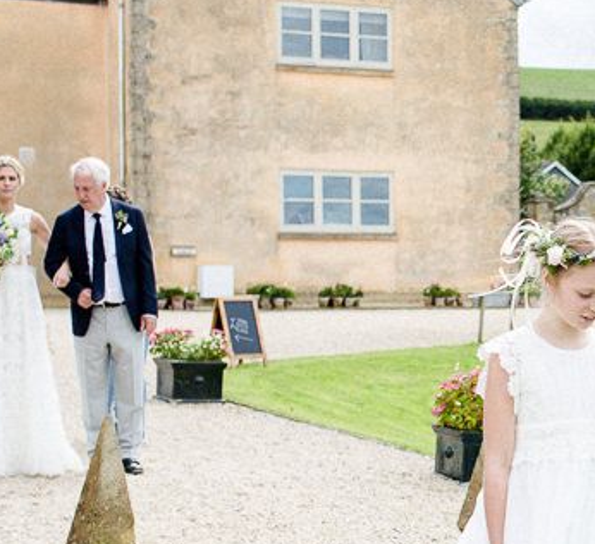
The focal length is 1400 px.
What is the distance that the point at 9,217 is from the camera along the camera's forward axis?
36.6 ft

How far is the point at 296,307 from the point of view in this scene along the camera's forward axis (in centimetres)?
2939

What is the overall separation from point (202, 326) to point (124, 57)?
24.3 feet

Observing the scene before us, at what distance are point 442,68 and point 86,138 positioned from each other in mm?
7844

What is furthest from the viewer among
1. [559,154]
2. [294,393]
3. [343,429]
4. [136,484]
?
[559,154]

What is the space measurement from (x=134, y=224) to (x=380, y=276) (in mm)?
19619

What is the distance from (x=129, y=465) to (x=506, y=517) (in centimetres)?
729

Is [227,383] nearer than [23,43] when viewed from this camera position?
Yes

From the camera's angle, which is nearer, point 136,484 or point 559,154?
point 136,484

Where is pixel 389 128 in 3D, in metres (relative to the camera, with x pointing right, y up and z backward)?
(1.98, 3.09, -30.38)

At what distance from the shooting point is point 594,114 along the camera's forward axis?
76.6m

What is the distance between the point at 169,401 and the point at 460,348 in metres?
6.20

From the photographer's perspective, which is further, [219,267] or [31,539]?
[219,267]

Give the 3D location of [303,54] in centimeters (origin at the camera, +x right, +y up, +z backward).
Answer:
(13, 458, -2994)

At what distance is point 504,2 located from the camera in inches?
1236

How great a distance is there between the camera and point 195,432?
44.3ft

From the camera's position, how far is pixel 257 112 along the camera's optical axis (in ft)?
96.6

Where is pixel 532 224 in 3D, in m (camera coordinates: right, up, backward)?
(0.75, 0.15, -4.47)

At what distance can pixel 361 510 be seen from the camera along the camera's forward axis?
9.94 m

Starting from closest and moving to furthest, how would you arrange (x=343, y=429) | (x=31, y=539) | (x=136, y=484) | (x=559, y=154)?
(x=31, y=539) < (x=136, y=484) < (x=343, y=429) < (x=559, y=154)

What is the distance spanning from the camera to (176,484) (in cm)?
1079

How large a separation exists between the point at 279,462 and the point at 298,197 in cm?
1815

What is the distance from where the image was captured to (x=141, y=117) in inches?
1119
